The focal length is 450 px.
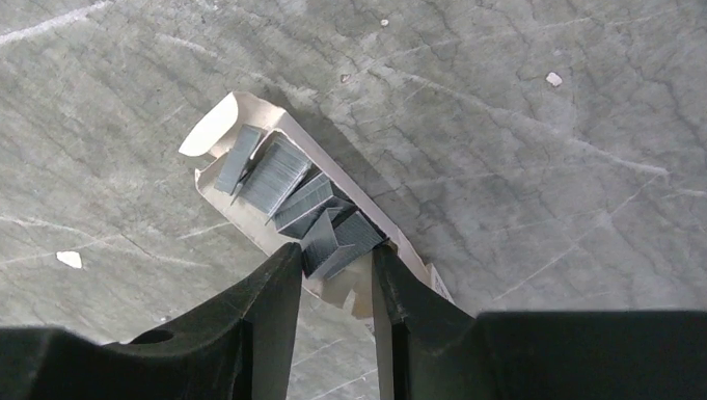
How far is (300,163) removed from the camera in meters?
0.131

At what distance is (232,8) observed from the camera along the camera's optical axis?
4.71 inches

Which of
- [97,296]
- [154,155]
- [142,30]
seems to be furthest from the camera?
[97,296]

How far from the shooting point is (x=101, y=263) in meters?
0.175

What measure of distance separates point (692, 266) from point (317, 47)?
141 millimetres

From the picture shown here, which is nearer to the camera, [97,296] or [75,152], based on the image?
[75,152]

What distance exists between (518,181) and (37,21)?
0.486 feet

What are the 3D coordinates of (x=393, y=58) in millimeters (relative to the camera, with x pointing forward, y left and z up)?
(123, -11, 39)

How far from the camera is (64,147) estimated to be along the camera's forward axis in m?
0.148

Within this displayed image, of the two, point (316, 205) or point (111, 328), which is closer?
point (316, 205)

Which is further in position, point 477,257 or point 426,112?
point 477,257

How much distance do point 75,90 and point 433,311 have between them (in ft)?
0.411

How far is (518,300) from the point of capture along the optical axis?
0.164 metres

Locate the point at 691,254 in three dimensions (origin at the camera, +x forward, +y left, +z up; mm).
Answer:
(146, -111, -18)

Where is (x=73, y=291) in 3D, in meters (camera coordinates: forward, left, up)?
(0.185, 0.116, -0.038)

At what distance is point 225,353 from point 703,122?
0.448 ft

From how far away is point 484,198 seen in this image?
0.469 ft

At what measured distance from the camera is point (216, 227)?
16.0cm

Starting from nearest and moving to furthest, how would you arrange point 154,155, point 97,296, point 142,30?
point 142,30
point 154,155
point 97,296

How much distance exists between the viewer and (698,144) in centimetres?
12.7

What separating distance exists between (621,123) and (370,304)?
9.5 centimetres

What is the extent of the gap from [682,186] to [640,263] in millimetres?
30

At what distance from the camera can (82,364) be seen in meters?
0.036
